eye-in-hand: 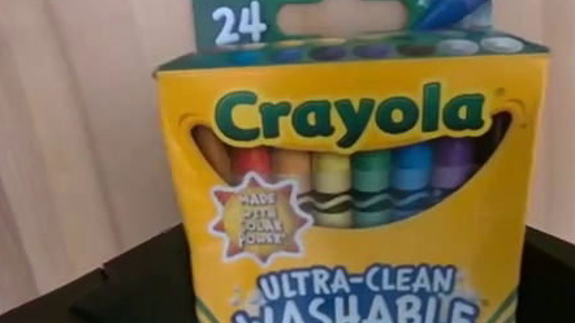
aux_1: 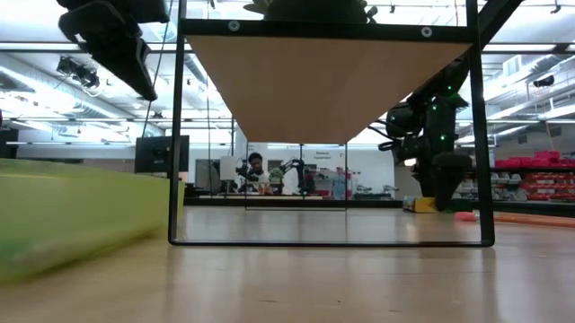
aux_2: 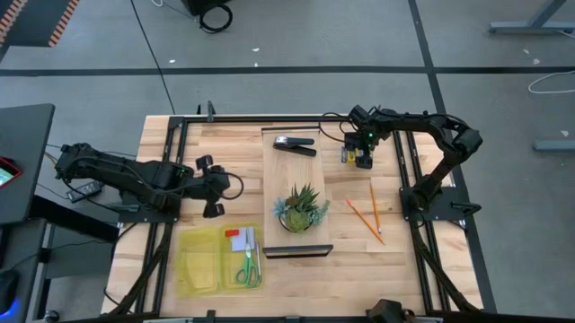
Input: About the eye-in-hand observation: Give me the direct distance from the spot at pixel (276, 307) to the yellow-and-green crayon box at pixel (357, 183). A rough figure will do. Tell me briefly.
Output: It comes to 0.03 meters.
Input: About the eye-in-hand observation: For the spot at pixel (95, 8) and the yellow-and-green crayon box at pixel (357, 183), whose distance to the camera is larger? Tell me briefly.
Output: The spot at pixel (95, 8) is deeper.
